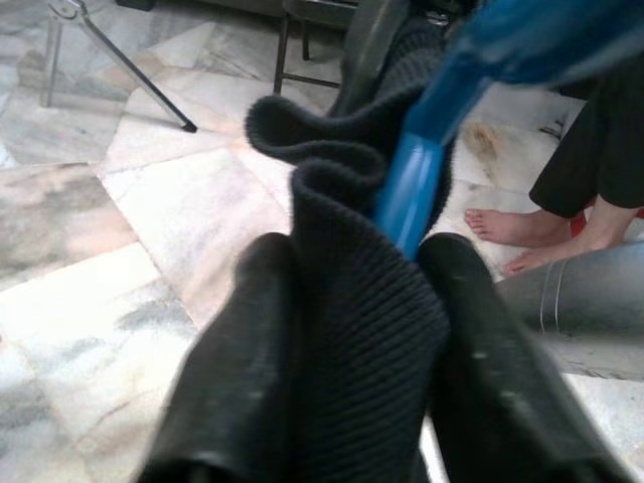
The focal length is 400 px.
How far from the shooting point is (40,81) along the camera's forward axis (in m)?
1.146

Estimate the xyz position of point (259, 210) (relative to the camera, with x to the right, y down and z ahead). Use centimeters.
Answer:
(-15.3, -8.0, 97.7)

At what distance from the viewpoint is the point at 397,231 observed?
7.1cm

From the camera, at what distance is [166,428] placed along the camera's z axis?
64 mm

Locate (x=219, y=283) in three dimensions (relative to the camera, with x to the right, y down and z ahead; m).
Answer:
(-0.220, 0.085, 0.866)

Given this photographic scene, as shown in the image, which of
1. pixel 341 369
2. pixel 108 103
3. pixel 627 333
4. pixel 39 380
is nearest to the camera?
pixel 341 369

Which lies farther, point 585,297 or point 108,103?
point 108,103

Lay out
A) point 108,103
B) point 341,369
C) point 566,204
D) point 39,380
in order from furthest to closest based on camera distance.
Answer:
point 108,103
point 566,204
point 39,380
point 341,369

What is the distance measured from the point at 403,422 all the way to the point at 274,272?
1.34 inches

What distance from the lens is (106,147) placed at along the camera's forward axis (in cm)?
103.5

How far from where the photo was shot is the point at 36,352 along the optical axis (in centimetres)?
75.3

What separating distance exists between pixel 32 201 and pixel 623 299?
1106 millimetres

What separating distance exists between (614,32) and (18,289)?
1.012 metres

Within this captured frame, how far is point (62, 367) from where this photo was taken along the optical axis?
0.743 m

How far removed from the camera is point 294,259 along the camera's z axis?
80mm

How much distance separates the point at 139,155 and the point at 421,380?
1113mm

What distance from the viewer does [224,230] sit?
36.80 inches

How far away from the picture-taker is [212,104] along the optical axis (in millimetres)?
1159

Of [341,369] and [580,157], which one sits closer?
[341,369]

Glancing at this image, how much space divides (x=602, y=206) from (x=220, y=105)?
98.4cm

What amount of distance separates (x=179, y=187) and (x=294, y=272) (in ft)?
3.231

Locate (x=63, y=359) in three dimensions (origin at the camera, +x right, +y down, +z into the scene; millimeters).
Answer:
(-485, 218, 751)

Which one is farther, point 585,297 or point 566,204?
point 566,204
